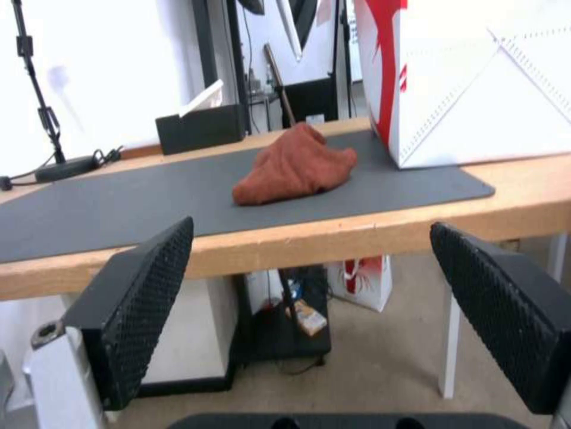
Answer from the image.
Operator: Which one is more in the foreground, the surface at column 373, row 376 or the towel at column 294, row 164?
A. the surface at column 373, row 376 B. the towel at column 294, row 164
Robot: B
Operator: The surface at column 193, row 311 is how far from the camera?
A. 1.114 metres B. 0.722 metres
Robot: A
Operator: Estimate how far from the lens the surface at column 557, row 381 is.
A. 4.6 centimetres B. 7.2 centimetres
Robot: B
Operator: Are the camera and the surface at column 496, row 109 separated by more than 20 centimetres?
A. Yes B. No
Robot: A
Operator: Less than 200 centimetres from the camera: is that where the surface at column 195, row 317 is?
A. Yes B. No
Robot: A
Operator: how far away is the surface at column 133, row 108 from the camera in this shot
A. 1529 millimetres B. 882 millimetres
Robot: B
